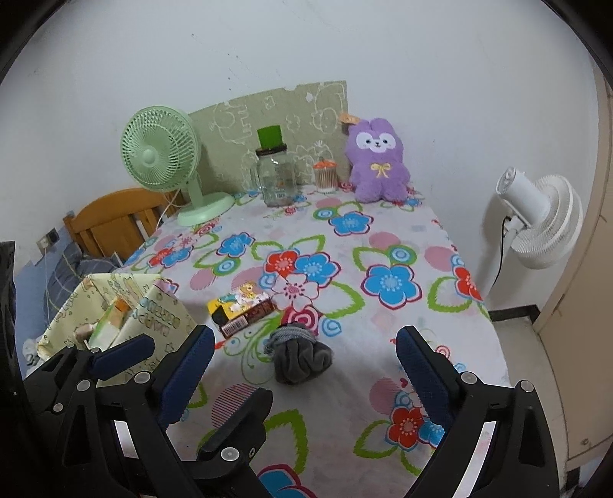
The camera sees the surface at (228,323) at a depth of 10.1 inches.
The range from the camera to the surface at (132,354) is 4.9 inches.
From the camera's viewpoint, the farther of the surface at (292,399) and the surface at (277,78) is the surface at (277,78).
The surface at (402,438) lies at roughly 5.8 inches from the camera.
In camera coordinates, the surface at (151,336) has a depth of 7.4 inches.
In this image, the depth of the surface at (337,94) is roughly 18.8 inches.
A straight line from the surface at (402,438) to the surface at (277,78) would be 28.1 inches long.
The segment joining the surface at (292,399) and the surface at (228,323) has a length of 4.5 inches.
